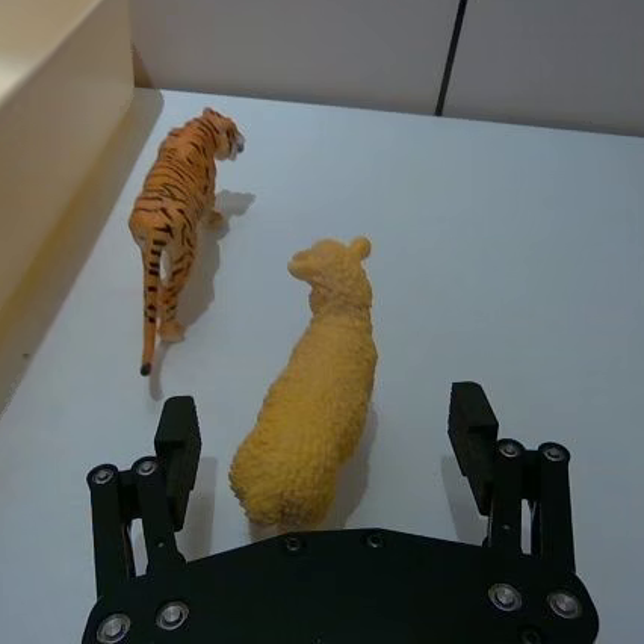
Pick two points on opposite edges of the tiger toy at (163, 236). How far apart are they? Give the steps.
True size ≈ 2.8 cm
Edges: (129, 223), (198, 250)
Size in pixels = √((198 − 129)² + (250 − 223)²) = 74 px
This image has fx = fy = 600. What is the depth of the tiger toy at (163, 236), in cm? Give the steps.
Depth = focal length × true size ÷ size in pixels = 600 × 2.8 ÷ 74 = 22.7 cm
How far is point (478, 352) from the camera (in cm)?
24.4
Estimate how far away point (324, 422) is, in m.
0.17
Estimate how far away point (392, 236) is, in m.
0.29
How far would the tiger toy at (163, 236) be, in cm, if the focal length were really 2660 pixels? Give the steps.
Depth = focal length × true size ÷ size in pixels = 2660 × 2.8 ÷ 74 = 100.6 cm
